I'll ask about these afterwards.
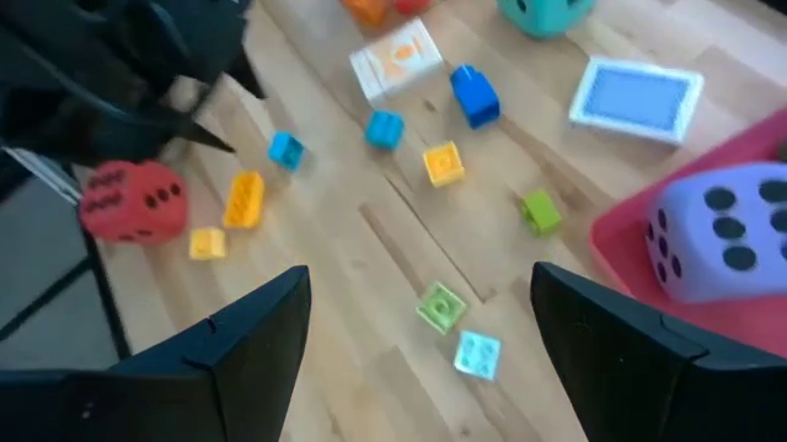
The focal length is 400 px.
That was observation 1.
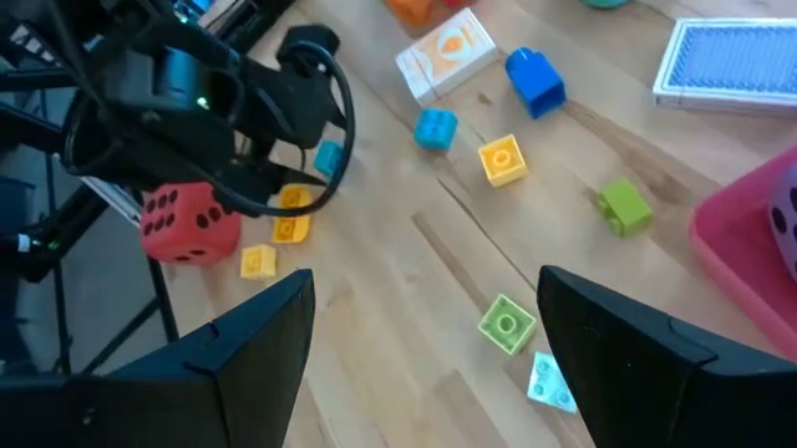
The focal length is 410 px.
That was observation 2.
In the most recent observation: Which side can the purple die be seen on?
Right.
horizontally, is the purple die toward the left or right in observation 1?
Right.
